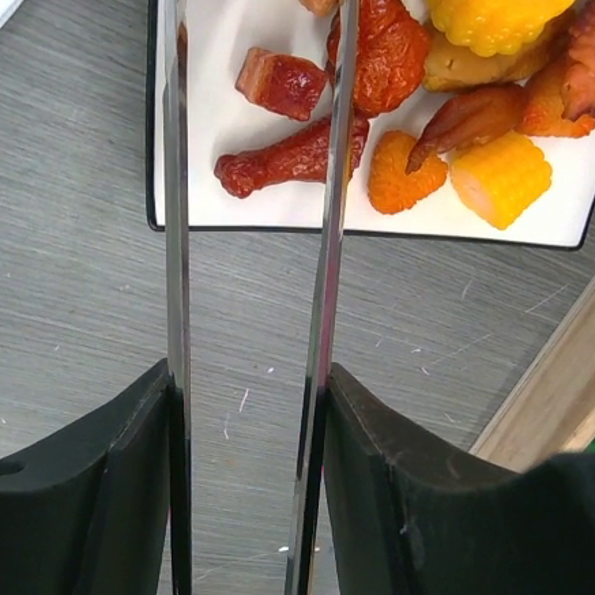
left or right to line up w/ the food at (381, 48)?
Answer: Right.
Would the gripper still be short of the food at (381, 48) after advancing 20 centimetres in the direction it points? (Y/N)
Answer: N.
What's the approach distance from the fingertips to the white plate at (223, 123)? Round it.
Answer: 11 centimetres.
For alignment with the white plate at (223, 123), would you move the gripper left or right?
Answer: Left.
